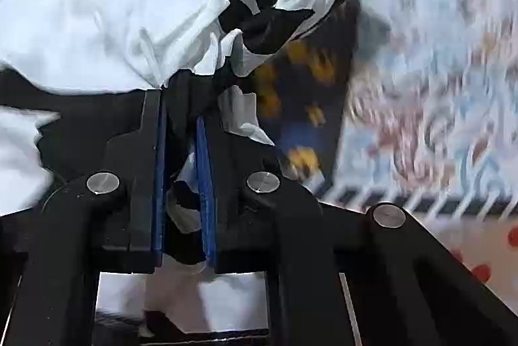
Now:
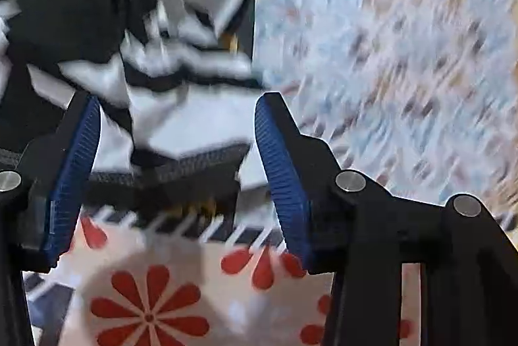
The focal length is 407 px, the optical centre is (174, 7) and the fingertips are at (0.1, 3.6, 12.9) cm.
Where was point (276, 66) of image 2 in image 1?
[383, 18]
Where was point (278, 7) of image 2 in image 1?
out of view
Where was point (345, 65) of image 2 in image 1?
[452, 21]
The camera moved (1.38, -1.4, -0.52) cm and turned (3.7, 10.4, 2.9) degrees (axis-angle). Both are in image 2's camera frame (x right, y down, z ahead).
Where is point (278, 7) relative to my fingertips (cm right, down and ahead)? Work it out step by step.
In image 1: out of view, so can't triangulate
Estimated depth ≈ 17.9 cm
Right of the camera = (x - centre x) · depth / focal length = (278 - 174) · 17.9 / 407 = 4.6 cm
Down from the camera = (y - centre y) · depth / focal length = (7 - 7) · 17.9 / 407 = 0.0 cm
Offset = (right, down, depth) - fingertips = (4.6, 0.0, 17.9) - (0.1, 3.6, 12.9) = (4.5, -3.6, 5.0) cm
Would the fingertips close on that exact spot? no
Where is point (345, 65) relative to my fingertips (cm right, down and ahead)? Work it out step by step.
In image 1: (452, 21)
Lens distortion: too large to triangulate
Estimated depth ≈ 15.5 cm
Right of the camera ≈ 7.0 cm
Down from the camera ≈ 2.4 cm
Offset = (right, down, depth) - fingertips = (7.0, 2.4, 15.5) - (0.1, 3.6, 12.9) = (6.9, -1.2, 2.6) cm
Would the fingertips close on that exact spot? no
